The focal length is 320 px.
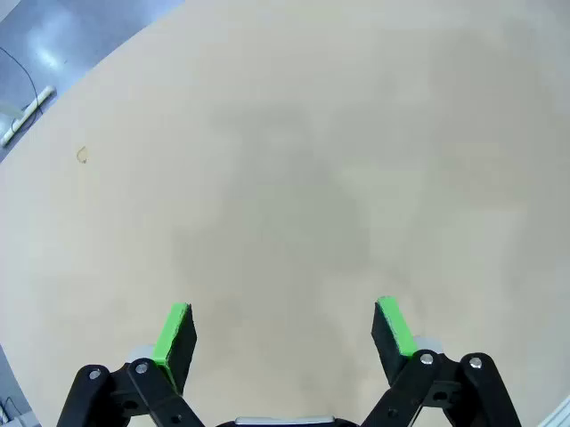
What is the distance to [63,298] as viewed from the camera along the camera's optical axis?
0.270 metres

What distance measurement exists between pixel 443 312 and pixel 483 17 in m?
0.318

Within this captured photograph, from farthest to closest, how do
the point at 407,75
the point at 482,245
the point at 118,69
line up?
the point at 118,69, the point at 407,75, the point at 482,245

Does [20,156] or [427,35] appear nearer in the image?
[427,35]

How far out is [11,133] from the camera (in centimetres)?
135.2

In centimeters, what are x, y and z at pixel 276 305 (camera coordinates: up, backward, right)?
(-6.8, -24.8, -0.6)

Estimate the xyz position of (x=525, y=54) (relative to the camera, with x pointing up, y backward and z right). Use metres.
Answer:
(0.183, -0.251, 0.268)

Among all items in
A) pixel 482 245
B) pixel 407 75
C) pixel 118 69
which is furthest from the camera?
pixel 118 69

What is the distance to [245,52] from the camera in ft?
0.918

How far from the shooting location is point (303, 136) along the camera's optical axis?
0.263m

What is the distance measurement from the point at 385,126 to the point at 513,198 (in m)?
0.135

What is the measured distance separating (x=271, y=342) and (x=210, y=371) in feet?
0.196

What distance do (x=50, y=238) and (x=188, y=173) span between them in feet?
0.579

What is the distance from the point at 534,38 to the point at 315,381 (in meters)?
0.438

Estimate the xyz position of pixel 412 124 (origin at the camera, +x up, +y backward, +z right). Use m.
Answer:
(0.081, -0.254, 0.111)

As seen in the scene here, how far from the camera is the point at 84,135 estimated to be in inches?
11.41

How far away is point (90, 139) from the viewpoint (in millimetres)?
288

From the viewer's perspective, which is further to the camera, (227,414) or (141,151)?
(141,151)

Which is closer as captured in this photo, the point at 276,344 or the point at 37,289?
the point at 276,344

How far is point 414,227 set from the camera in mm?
244

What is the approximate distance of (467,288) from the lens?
0.234 meters

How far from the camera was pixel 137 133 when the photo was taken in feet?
0.922

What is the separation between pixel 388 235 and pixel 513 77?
0.725 feet
